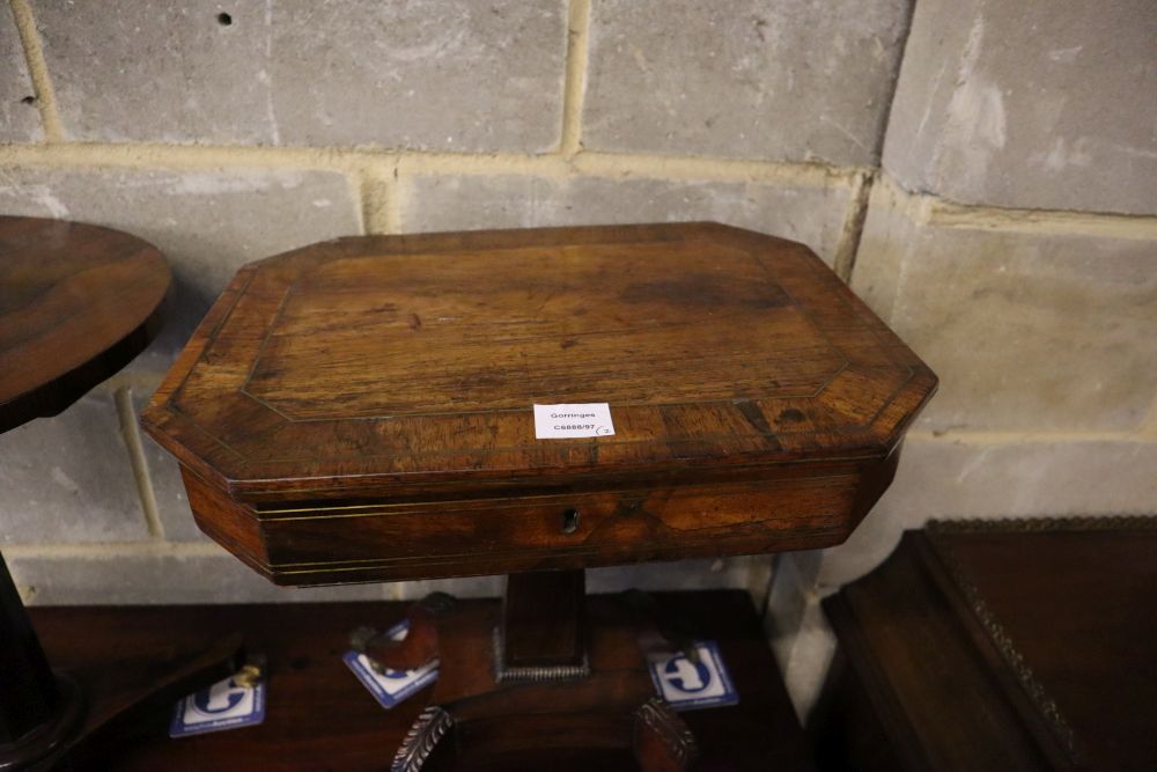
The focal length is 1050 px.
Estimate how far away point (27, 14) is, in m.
0.854
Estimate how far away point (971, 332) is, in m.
0.944
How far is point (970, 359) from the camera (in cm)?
96.0
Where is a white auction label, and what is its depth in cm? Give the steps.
Pixel: (573, 421)
Endpoints: (535, 423), (610, 419)
Apparent size = √((610 − 535)² + (423 − 419)²) = 75 px
Physical size ≈ 4.8 cm
Distance from the camera = focal length × physical size ÷ apparent size = 1050 × 4.8 ÷ 75 = 67.2 cm
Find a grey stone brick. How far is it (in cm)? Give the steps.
Pixel: (627, 206)
Endpoints: (405, 199), (846, 210)
Apparent size = √((846 − 405)² + (210 − 199)²) = 441 px
Physical size ≈ 41.3 cm
Distance from the camera = focal length × physical size ÷ apparent size = 1050 × 41.3 ÷ 441 = 98.3 cm
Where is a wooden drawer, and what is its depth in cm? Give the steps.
Pixel: (529, 529)
Endpoints: (209, 534), (857, 515)
Apparent size = √((857 − 209)² + (534 − 515)²) = 648 px
Physical size ≈ 41.8 cm
Distance from the camera = focal length × physical size ÷ apparent size = 1050 × 41.8 ÷ 648 = 67.7 cm
